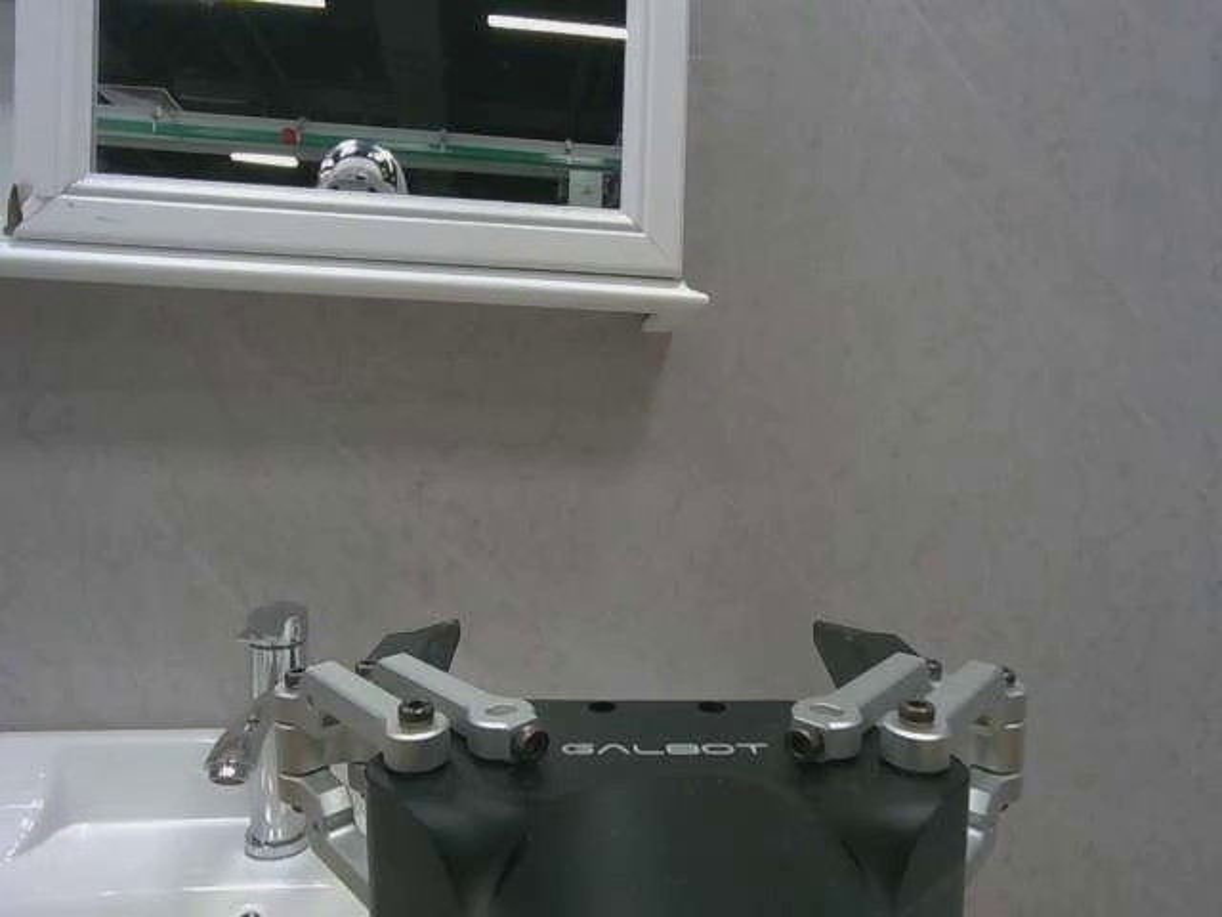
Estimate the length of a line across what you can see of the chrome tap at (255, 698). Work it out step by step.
Physical size ≈ 19.5 cm
Endpoints: (255, 610), (255, 856)
Apparent size = 856 - 610 = 246 px
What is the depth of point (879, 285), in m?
0.716
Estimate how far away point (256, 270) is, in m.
0.536
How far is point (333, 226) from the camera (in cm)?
54.5
